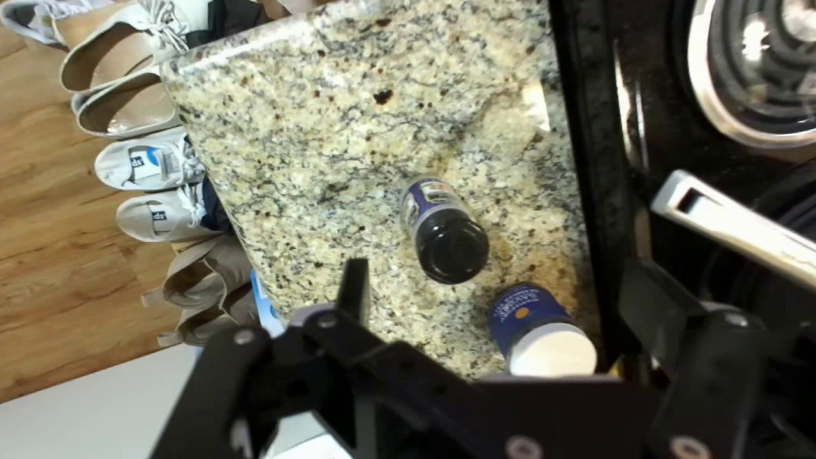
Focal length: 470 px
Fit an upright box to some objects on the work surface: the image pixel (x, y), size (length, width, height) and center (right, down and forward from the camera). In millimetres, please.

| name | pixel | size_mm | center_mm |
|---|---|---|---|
| spice bottle with black cap | [451, 247] | [46, 42, 112] | [20, -8, 332] |

